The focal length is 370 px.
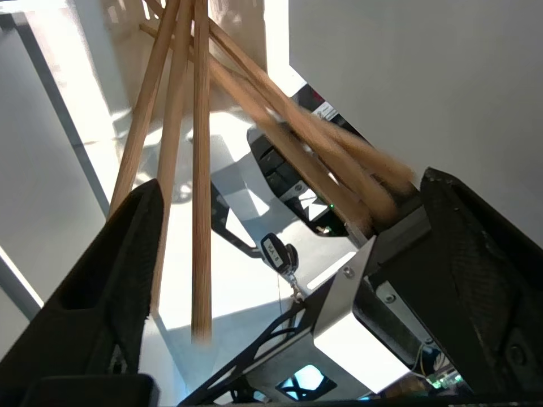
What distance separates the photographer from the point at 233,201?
64.6 cm

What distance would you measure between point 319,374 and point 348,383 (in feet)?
0.116

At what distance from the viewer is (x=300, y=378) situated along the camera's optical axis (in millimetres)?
395

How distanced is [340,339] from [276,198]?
0.340 meters

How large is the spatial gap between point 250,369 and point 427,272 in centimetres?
21.2

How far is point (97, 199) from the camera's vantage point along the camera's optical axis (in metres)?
0.749

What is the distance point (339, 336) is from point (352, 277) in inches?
2.32

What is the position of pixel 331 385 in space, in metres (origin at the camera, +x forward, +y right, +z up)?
(0.401, 0.065, -0.202)

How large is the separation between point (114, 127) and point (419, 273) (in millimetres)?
651

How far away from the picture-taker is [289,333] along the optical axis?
15.37 inches

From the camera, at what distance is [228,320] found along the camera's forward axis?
1185 mm

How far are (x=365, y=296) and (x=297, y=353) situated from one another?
9.5 cm

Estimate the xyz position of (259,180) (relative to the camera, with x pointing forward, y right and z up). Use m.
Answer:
(0.632, -0.022, 0.041)

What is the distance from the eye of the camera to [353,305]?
349mm

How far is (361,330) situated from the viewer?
0.358 meters

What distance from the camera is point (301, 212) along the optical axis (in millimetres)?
694

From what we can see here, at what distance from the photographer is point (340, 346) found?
1.206ft

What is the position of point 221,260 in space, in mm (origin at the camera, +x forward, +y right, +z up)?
(1018, -142, -158)
